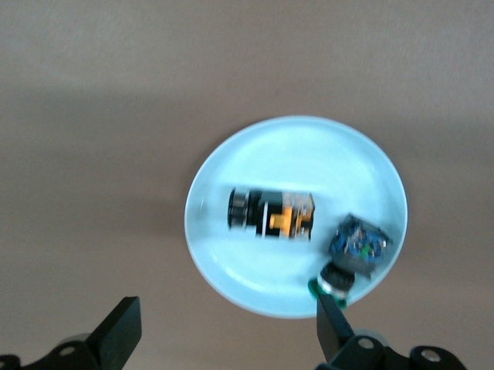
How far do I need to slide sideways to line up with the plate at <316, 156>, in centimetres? 6.5 to the right
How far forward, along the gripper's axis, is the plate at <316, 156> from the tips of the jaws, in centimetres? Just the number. 8.9
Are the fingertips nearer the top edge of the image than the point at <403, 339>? yes
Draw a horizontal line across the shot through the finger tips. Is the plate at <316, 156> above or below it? above
